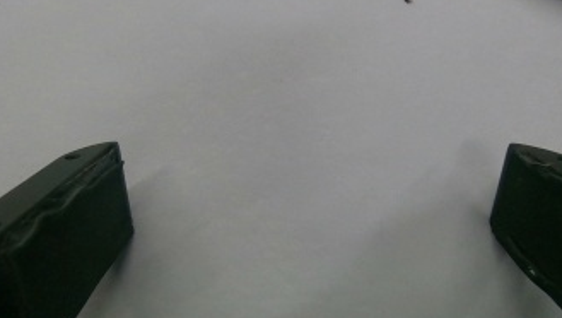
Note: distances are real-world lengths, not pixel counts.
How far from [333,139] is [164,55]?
5.9cm

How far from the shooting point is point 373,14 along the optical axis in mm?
123

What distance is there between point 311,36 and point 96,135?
7.1 centimetres

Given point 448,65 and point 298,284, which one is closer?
point 298,284

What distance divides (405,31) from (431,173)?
0.162 feet

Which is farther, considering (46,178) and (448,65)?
(448,65)

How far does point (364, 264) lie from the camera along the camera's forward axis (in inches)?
3.56

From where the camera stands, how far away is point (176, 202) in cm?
9.7

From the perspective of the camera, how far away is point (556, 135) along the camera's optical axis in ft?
0.342

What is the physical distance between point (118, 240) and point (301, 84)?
6.5 cm

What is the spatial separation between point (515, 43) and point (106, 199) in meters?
0.127

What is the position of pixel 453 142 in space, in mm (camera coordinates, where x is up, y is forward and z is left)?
(5, 104, -49)

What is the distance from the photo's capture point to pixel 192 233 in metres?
0.094

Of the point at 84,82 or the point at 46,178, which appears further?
the point at 84,82

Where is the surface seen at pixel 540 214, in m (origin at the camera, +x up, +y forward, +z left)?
(-0.011, 0.071, -0.050)

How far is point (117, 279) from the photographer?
89 mm

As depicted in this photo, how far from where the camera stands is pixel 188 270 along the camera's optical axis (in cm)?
9.0

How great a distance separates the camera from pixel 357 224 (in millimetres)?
95

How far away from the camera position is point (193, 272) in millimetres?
90

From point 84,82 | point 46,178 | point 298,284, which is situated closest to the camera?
point 46,178

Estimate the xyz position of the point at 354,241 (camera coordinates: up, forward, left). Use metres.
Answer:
(-0.021, 0.093, -0.019)

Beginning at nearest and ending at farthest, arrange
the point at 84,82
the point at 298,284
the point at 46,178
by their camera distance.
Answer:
the point at 46,178 < the point at 298,284 < the point at 84,82

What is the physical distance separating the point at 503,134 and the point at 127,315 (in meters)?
0.110
